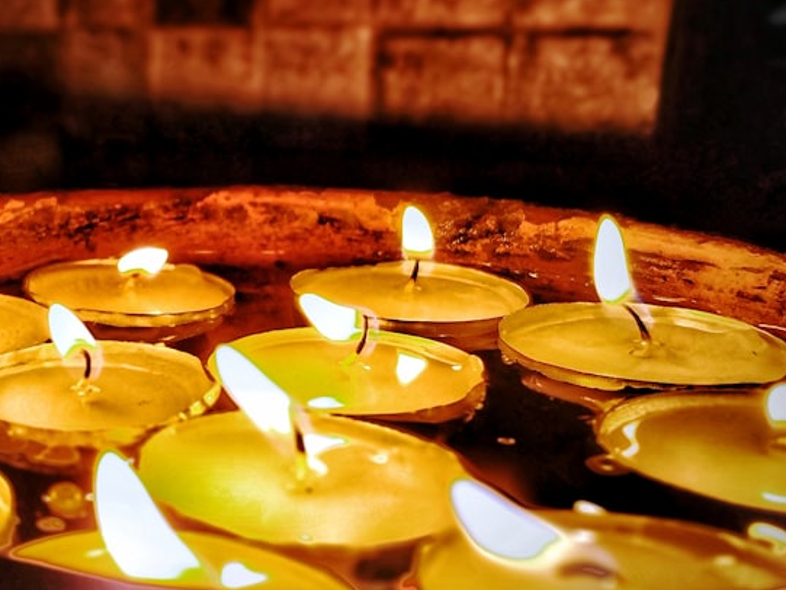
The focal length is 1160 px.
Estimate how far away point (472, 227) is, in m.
0.200
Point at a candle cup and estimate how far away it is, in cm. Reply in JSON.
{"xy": [642, 349], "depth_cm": 15.9}
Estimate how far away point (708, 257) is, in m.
0.178
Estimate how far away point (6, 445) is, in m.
0.132
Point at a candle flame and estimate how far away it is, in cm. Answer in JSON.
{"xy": [135, 525], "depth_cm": 10.6}
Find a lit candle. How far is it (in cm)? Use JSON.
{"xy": [594, 558], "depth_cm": 10.8}
